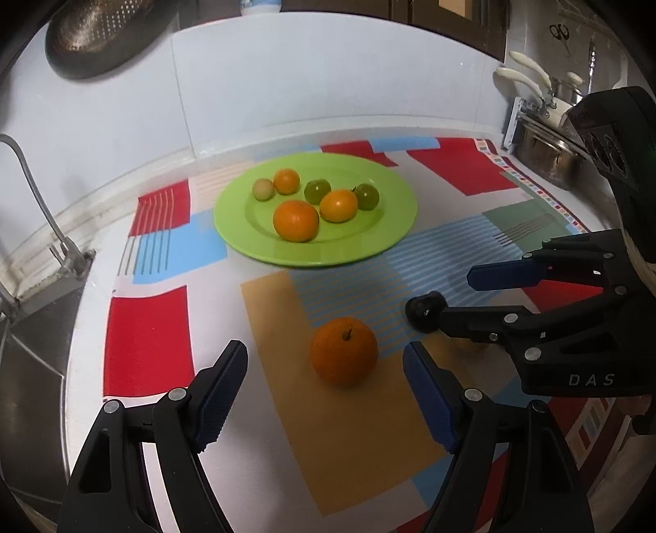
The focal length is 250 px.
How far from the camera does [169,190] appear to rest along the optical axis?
0.968ft

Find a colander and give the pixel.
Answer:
(102, 37)

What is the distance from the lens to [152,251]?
228 mm

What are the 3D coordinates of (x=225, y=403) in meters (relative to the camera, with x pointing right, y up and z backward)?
(-0.038, -0.048, -0.082)

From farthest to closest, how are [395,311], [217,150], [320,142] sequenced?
[320,142], [217,150], [395,311]

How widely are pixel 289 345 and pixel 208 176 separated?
0.28 metres

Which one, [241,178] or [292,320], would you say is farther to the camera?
[241,178]

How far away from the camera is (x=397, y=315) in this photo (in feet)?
0.59

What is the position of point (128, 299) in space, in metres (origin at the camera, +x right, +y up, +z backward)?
(-0.181, -0.020, -0.179)

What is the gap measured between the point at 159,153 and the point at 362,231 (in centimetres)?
31.1

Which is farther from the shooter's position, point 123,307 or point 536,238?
point 536,238

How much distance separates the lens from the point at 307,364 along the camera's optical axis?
15.8 cm

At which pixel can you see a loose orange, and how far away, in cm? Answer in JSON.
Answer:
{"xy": [343, 350], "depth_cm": 13.0}

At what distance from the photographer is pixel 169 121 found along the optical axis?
0.25m

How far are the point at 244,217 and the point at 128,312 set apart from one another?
14.7 centimetres

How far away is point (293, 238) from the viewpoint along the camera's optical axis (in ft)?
0.69

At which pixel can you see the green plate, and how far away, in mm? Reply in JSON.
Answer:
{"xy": [315, 256], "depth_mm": 200}

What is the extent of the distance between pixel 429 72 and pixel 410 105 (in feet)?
0.28

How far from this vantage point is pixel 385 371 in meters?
0.15

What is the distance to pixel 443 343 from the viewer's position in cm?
16.3
